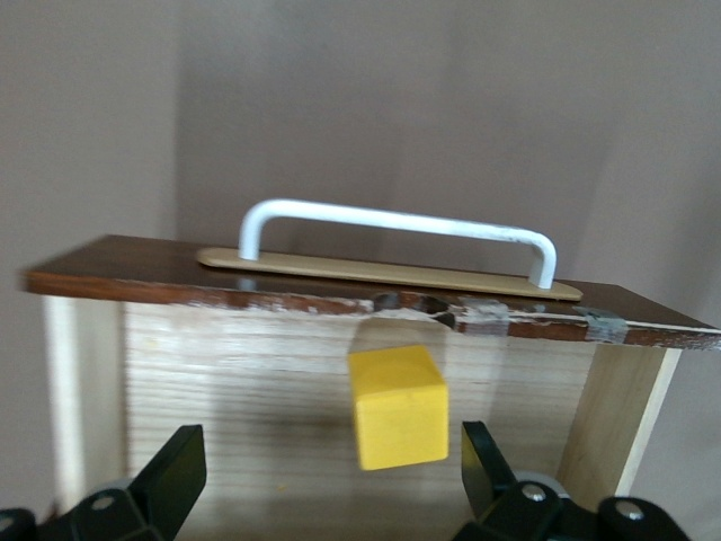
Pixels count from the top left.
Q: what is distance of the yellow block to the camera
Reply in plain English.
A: I'd say 225 mm.
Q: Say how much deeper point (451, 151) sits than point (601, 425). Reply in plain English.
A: 75 mm farther.
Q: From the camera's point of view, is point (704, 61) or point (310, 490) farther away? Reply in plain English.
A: Point (704, 61), I'd say.
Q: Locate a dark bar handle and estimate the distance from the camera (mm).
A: I can't find the dark bar handle in this picture.
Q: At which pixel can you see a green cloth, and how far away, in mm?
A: This photo doesn't show any green cloth.
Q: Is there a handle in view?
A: Yes.
